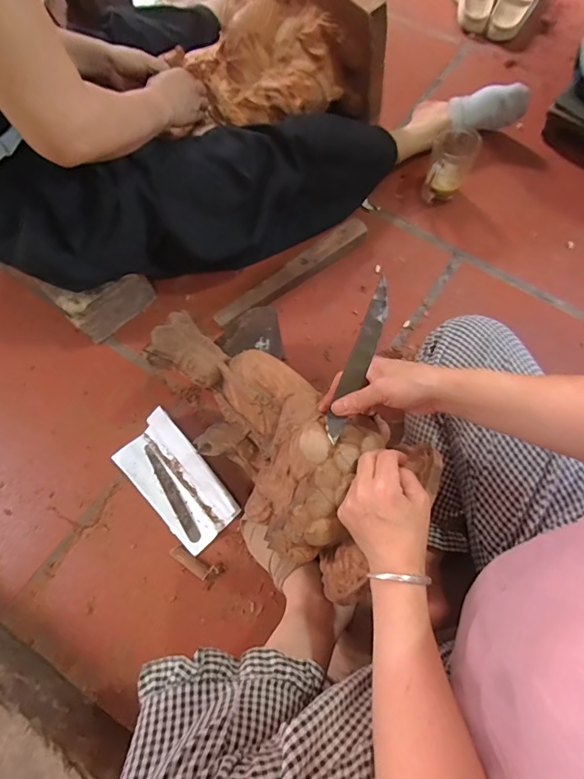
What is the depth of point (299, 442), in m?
0.470
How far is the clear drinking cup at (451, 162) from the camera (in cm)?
79.2
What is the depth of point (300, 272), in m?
0.757
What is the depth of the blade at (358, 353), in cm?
47.0
